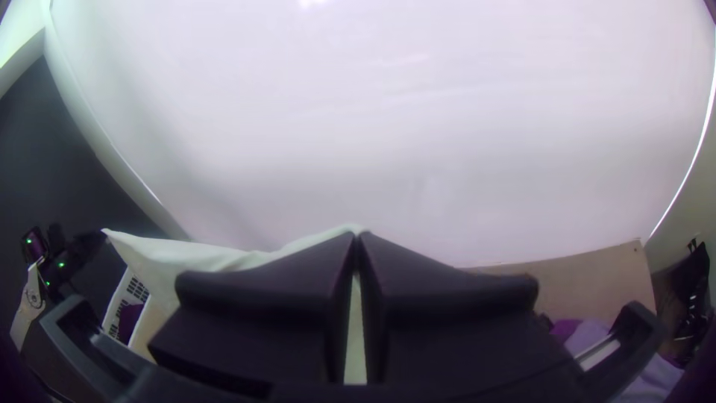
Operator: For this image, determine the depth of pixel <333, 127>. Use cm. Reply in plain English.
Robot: The z-distance from the camera to pixel <333, 127> is 39.7 cm.
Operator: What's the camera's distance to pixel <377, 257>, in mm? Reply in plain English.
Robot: The distance between the lens and pixel <377, 257> is 63 mm.
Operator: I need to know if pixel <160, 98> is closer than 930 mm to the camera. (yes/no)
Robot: yes
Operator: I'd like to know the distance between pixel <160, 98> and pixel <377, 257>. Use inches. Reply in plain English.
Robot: Straight-line distance, pixel <160, 98> to pixel <377, 257>: 24.4 in.
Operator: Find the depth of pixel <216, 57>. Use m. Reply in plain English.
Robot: The distance from the camera to pixel <216, 57> is 0.347 m.
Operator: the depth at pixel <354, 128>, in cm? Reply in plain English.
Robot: From where the picture was taken, pixel <354, 128> is about 38.7 cm away.
